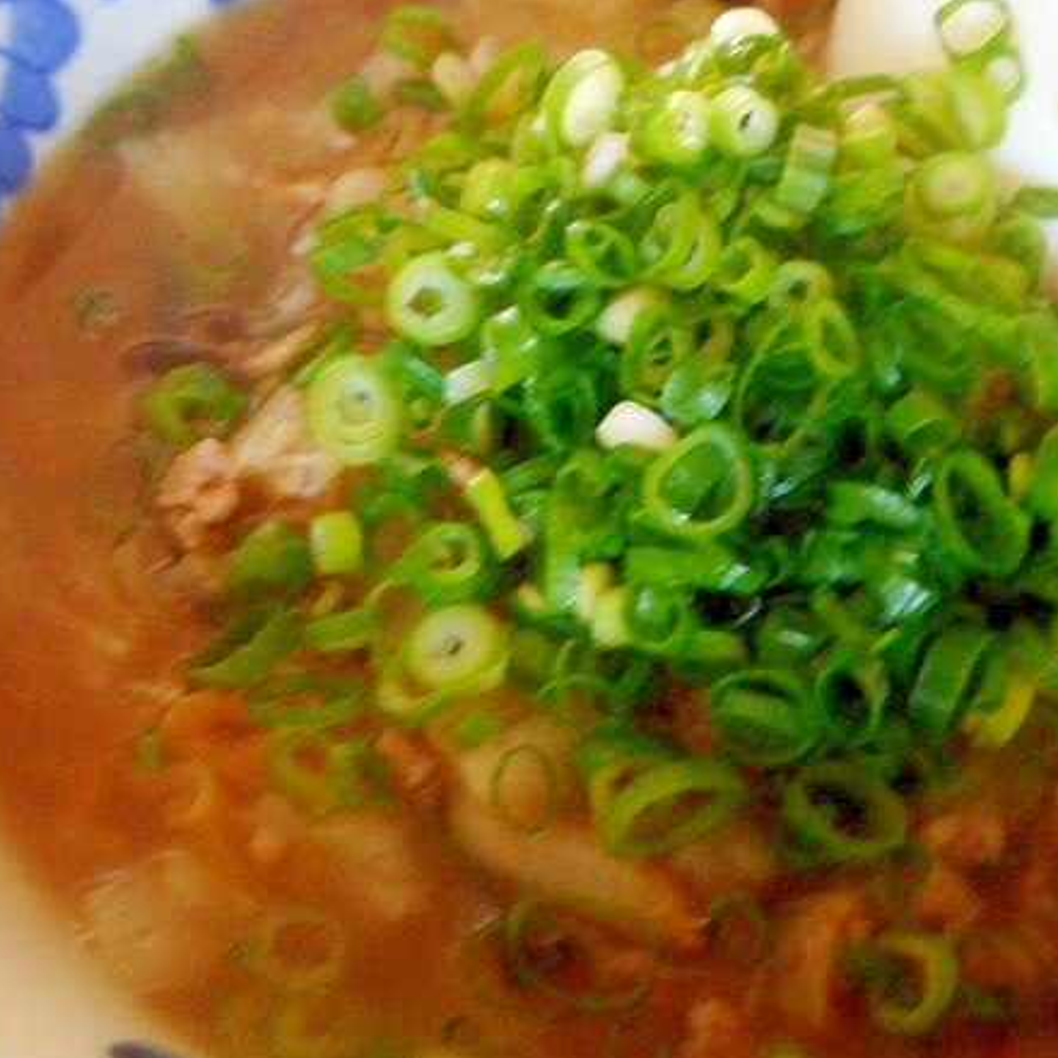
What gripper opening do I need for the chopped green onion at pixel [355, 410] (cm)? Return JSON. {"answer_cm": 1}
Tell me the distance between the camera and the chopped green onion at pixel [355, 410]. Give it in cm. Return JSON. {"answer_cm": 26}
